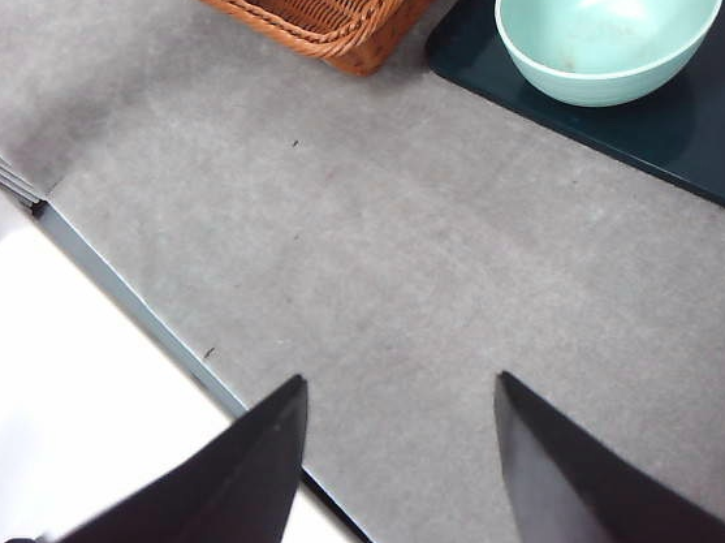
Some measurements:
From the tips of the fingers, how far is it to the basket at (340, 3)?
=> The Euclidean distance from the gripper fingertips to the basket at (340, 3) is 40.7 cm.
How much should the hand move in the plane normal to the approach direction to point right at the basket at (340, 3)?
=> In the tool frame, pointing the fingers straight at the basket at (340, 3) calls for a shift of 4.5 cm to the left and 8.7 cm up.
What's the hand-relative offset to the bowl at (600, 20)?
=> In the tool frame, the bowl at (600, 20) is offset from the fingertips by 13.2 cm to the right, 7.4 cm up and 30.9 cm forward.
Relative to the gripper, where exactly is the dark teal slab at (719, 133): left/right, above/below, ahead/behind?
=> From the current fingertip position, the dark teal slab at (719, 133) is reached by moving 18.2 cm to the right, 1.4 cm up and 23.2 cm forward.
